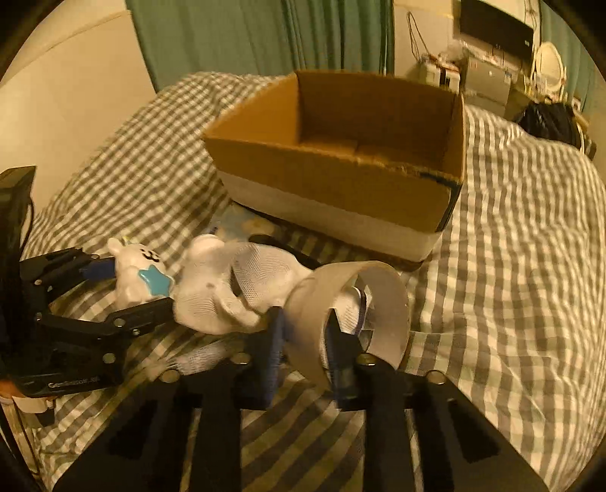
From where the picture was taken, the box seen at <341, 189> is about 15 centimeters away.
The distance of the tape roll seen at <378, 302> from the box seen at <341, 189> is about 8 centimeters.
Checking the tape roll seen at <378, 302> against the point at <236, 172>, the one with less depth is the tape roll seen at <378, 302>.
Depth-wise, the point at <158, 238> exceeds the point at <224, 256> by 10 centimeters.
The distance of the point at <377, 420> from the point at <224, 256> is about 11 centimeters.
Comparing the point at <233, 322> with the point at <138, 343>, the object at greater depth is the point at <138, 343>.
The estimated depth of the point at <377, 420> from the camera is 5 centimeters.
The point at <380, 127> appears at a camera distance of 27 centimeters.
